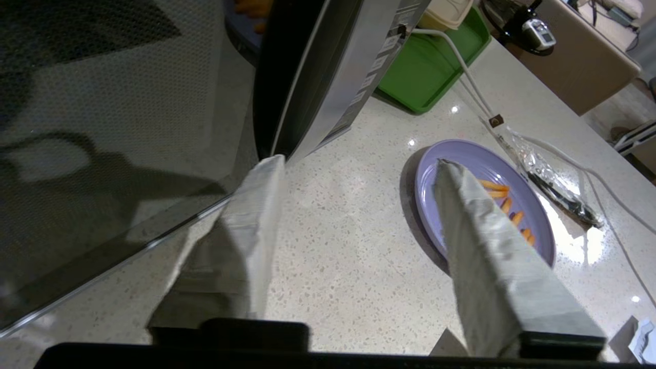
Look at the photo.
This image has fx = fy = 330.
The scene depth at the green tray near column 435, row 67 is 53.7 cm.
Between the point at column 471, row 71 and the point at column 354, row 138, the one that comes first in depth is the point at column 354, row 138.
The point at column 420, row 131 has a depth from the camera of 43.2 cm.
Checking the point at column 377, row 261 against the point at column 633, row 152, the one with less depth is the point at column 377, row 261.
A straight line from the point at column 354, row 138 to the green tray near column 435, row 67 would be 25.5 cm long.
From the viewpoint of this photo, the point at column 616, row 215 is 54.5 cm away.
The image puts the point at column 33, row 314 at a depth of 20.4 cm.
